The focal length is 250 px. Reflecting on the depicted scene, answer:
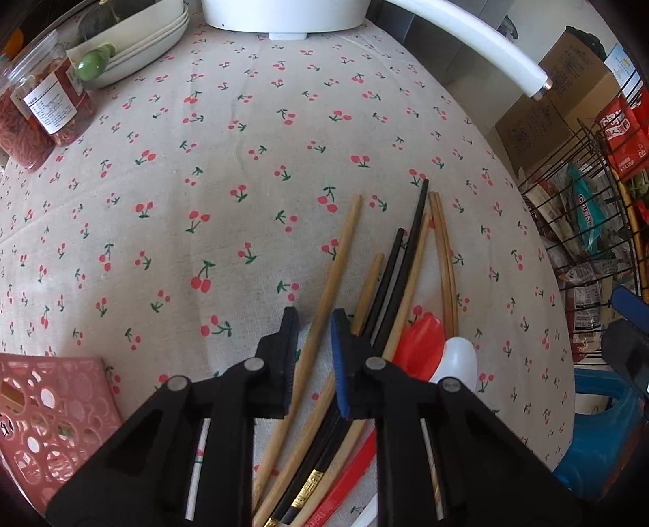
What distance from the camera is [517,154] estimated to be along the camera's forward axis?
0.61 metres

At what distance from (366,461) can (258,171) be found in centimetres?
18.6

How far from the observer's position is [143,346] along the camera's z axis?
109 mm

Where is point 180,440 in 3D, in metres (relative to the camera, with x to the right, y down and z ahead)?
(-0.036, 0.050, 0.046)

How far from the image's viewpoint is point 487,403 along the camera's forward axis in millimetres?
117

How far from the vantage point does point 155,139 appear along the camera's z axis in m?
0.15

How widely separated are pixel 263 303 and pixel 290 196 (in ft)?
0.21

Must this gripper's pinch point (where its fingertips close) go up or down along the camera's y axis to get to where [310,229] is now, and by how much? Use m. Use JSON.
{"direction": "up", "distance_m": 0.049}

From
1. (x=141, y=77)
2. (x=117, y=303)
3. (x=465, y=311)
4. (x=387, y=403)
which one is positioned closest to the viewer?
(x=387, y=403)

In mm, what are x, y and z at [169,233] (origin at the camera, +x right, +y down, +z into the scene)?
(-85, -13, 130)

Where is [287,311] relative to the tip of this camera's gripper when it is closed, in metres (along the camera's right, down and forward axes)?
(-0.012, -0.008, -0.013)

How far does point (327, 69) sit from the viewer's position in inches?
7.39

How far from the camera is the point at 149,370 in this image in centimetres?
10.6

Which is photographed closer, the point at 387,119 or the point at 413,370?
the point at 413,370

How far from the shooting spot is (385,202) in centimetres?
15.2

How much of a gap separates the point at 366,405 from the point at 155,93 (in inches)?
10.62

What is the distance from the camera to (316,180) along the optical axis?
5.94 inches

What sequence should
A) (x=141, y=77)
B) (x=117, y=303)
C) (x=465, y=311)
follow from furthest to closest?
(x=141, y=77), (x=465, y=311), (x=117, y=303)

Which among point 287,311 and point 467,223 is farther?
point 467,223

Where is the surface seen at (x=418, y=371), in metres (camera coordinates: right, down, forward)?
(0.056, 0.062, 0.114)

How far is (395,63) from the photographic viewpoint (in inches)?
8.19

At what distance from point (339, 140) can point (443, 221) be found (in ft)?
0.30

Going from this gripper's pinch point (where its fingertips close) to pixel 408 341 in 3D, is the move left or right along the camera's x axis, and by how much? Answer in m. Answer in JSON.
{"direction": "right", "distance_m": 0.051}

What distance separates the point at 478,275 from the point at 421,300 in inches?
2.06

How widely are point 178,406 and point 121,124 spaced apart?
0.22m

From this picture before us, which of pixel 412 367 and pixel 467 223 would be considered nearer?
pixel 412 367

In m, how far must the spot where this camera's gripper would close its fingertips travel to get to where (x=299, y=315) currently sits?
0.009
